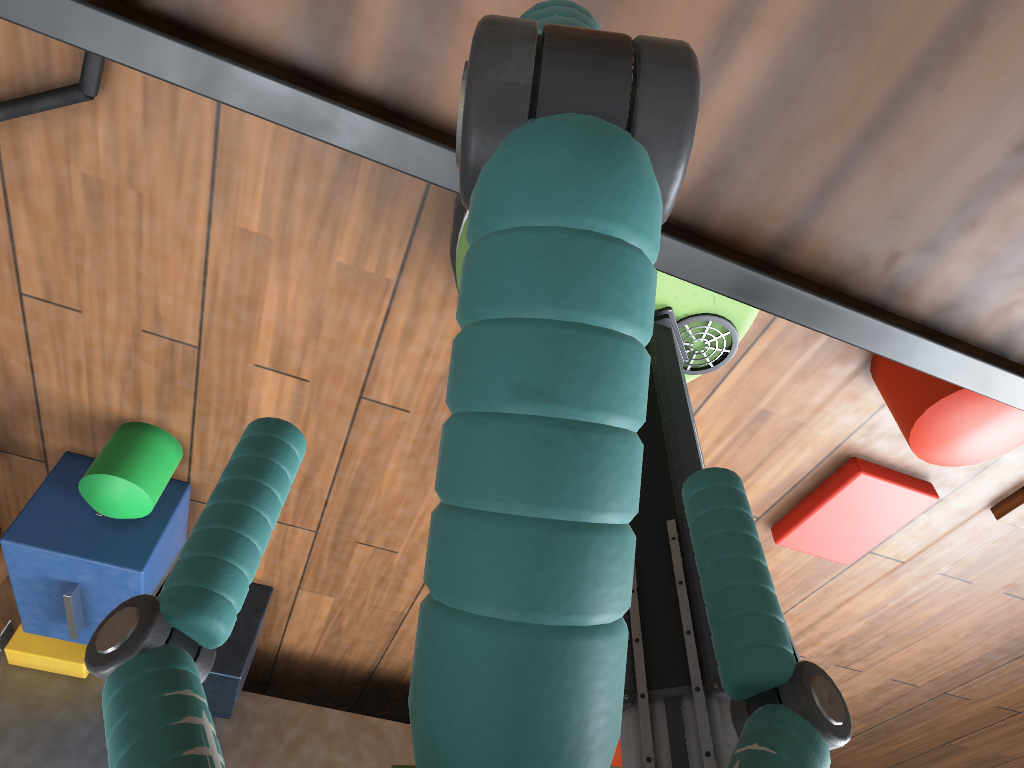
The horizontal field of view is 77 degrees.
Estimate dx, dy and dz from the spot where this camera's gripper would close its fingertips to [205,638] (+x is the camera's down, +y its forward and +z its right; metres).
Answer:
(0.049, -0.019, -0.053)

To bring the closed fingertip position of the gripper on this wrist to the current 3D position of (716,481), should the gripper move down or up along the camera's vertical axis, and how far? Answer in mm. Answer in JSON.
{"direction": "down", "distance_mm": 26}

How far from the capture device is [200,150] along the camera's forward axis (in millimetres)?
1212

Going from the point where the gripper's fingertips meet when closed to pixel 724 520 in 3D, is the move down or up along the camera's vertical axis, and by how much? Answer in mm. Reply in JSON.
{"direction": "down", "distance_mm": 33}

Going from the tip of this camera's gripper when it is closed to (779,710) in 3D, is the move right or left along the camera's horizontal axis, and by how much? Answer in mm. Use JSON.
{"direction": "right", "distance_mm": 45}

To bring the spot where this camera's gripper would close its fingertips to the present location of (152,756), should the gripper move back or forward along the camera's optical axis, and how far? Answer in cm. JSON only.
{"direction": "back", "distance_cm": 4.3}

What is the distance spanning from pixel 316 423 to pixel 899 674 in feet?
7.665

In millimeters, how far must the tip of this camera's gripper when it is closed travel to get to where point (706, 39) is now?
204

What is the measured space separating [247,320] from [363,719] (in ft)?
5.464

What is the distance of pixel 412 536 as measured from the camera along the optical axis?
6.591ft

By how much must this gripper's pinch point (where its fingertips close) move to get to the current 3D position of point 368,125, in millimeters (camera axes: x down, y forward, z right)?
(-106, 147, -61)

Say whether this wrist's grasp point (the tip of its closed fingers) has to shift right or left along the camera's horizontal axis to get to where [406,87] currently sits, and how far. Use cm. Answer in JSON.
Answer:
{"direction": "left", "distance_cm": 4.5}

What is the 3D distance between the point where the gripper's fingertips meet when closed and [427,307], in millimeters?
1318

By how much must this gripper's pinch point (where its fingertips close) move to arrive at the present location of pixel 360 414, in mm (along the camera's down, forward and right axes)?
(83, 1529, -388)

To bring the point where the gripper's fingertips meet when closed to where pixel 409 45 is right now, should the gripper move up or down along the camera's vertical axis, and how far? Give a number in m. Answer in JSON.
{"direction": "up", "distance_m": 0.136}

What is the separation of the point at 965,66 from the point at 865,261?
92mm

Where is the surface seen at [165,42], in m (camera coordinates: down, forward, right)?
(-0.137, 0.259, -0.139)

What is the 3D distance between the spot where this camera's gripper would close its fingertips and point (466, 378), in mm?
90

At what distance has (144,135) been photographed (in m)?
1.198

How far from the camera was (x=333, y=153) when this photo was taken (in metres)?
1.202
